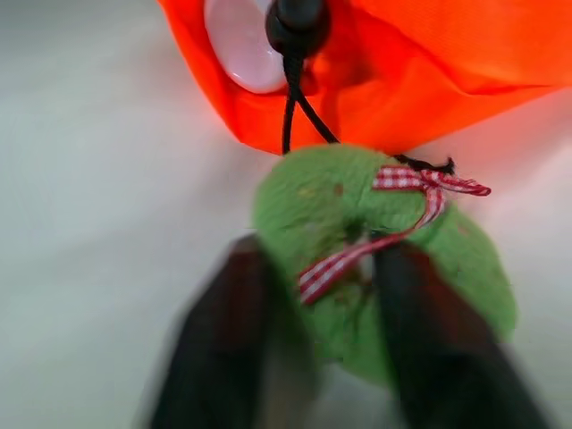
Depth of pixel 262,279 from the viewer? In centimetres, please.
7.7 cm

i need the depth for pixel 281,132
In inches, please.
4.6 in

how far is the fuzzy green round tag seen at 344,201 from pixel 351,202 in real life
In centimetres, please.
0.2 cm

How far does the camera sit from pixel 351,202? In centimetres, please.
8.7 cm

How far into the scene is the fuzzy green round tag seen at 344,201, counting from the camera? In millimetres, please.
86 mm

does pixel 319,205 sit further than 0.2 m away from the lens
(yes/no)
no

